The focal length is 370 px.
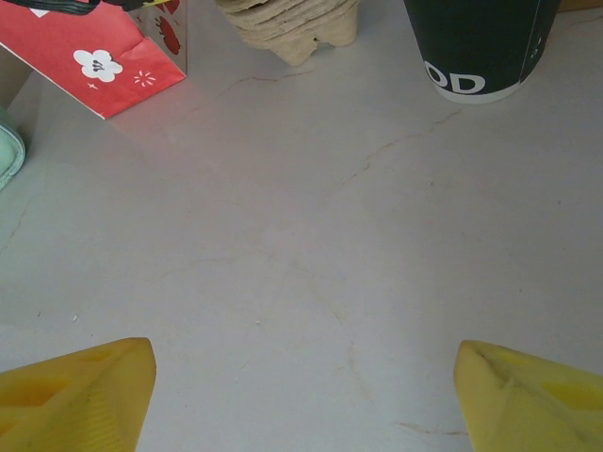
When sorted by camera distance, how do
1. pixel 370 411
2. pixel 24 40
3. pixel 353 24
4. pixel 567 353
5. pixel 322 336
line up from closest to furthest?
pixel 567 353 < pixel 370 411 < pixel 322 336 < pixel 353 24 < pixel 24 40

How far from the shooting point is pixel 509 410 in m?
0.072

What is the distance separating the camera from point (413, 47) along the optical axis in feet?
0.862

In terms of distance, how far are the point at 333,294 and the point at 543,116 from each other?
156mm

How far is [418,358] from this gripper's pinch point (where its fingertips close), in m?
0.115

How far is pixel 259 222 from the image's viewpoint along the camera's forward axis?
0.261 meters

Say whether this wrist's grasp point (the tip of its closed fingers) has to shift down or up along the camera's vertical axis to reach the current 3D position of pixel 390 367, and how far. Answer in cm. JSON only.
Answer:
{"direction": "down", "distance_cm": 4.0}

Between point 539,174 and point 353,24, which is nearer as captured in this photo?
point 539,174

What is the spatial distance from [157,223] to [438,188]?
21.8 centimetres

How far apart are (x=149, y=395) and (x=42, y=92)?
0.550 m

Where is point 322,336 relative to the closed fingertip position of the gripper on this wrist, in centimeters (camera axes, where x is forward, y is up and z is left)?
(11.8, -3.0, -1.2)

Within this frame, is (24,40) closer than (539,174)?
No

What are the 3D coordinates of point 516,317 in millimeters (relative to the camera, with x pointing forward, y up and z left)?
(176, -44, -104)

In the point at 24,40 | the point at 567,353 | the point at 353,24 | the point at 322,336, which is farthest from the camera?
the point at 24,40

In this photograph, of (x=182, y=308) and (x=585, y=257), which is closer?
(x=585, y=257)

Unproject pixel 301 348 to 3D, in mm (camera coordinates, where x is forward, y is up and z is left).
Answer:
(214, -71, -1)

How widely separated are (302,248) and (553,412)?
18.4 centimetres

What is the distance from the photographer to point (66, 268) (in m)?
0.332

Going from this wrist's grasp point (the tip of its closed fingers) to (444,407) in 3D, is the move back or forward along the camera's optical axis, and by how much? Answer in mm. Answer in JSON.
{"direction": "forward", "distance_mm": 80}

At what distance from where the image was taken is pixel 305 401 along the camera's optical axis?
0.663 ft

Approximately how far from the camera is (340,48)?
0.960 ft

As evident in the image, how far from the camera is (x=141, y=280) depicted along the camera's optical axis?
11.33 inches

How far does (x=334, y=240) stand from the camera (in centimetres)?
23.1

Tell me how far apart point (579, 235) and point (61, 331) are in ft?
1.197

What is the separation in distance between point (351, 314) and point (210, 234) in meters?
0.124

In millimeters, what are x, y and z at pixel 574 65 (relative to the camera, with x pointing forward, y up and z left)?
(210, 92, -157)

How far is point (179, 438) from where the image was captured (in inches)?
8.83
